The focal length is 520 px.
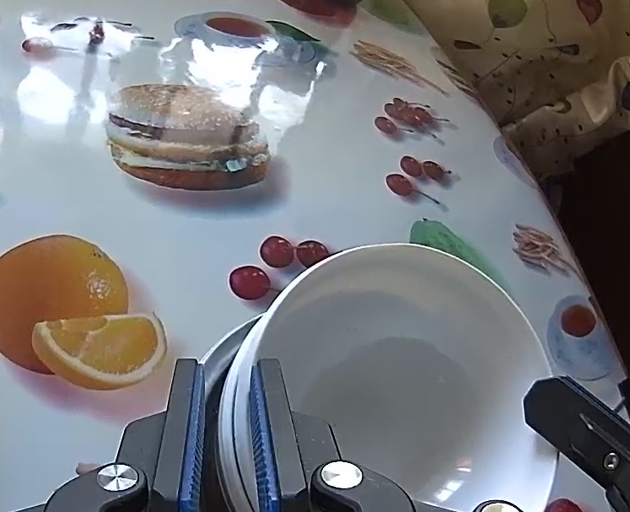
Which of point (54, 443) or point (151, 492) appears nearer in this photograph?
point (151, 492)

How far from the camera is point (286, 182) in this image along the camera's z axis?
0.953 feet

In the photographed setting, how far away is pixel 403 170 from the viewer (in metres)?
0.348

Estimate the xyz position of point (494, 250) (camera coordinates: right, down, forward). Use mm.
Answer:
(127, -4, 349)

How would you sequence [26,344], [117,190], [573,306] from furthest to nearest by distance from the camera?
[573,306], [117,190], [26,344]

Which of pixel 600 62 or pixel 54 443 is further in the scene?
pixel 600 62

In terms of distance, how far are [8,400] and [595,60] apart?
2.491 ft

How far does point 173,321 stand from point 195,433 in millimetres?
131

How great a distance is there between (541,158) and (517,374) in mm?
553

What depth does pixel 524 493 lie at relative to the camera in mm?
146

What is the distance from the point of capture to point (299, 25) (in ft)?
1.317

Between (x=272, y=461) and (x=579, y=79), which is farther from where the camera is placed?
(x=579, y=79)

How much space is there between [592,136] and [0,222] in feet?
2.224

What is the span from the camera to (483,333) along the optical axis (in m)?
0.170

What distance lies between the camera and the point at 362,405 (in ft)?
0.506

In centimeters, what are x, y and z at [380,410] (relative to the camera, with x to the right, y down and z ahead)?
(2.2, 4.8, 15.6)

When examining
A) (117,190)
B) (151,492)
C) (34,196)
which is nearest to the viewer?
(151,492)

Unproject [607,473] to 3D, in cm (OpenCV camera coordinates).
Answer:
(9.1, 6.4, 12.8)

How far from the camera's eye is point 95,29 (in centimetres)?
29.2

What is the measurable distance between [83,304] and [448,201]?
250mm

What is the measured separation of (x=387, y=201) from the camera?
12.69 inches

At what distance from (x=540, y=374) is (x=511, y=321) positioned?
2.1 cm

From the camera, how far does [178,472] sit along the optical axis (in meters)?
0.079
